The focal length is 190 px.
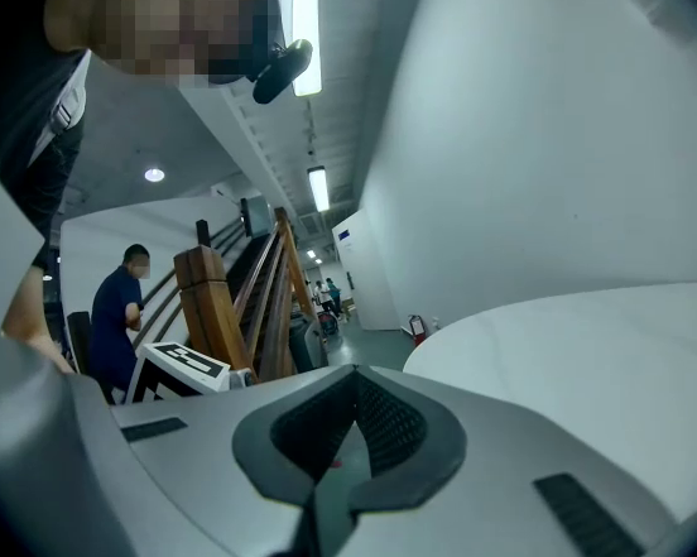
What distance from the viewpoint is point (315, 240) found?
181.70 inches

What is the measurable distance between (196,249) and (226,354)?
1.383ft

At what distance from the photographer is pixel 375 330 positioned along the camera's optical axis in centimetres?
326.4

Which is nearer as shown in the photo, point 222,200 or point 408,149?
point 408,149

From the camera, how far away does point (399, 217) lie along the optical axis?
5.376 feet

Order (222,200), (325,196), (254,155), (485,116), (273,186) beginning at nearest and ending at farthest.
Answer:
1. (485,116)
2. (254,155)
3. (273,186)
4. (325,196)
5. (222,200)

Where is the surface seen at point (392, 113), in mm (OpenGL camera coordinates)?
(296, 1199, -1093)

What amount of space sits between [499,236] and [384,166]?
4.269ft

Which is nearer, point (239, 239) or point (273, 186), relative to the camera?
point (273, 186)

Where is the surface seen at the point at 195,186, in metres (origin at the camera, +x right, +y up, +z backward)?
(-4.359, 2.548, -4.296)

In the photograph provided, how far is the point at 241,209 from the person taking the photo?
15.420 feet

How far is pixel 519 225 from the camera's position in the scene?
1.731 feet

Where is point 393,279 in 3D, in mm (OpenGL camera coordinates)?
(586, -17, -2444)

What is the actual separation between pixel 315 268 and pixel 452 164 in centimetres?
471.6

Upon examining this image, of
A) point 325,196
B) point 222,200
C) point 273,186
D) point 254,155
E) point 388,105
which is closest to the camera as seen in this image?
point 388,105

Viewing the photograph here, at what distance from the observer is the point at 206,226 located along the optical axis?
107.00 inches

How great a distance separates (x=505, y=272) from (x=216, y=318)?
117.8 cm

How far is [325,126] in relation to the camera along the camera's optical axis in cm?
164.2

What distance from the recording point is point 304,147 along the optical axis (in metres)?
1.870

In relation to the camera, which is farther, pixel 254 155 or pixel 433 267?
pixel 254 155

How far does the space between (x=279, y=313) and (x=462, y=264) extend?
1.599 m

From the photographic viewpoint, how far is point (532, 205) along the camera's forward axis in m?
0.449

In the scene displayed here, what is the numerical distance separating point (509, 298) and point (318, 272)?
4.841 m
